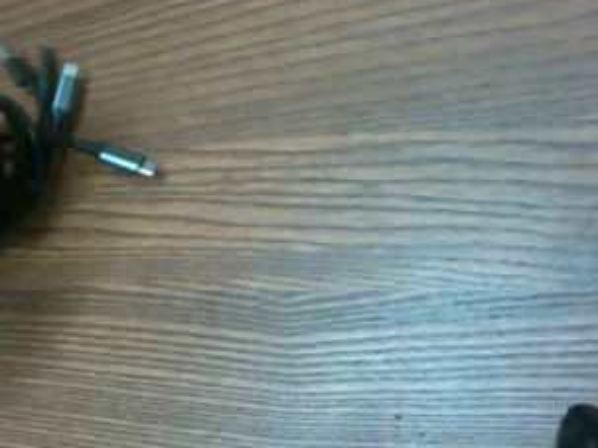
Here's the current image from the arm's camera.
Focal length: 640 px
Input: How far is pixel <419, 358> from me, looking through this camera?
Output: 26.0 cm.
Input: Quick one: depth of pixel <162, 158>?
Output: 31.8 cm.
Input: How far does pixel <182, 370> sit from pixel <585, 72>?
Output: 21.5 cm.
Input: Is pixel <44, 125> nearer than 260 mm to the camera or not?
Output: No.
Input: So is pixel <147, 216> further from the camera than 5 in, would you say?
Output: Yes.
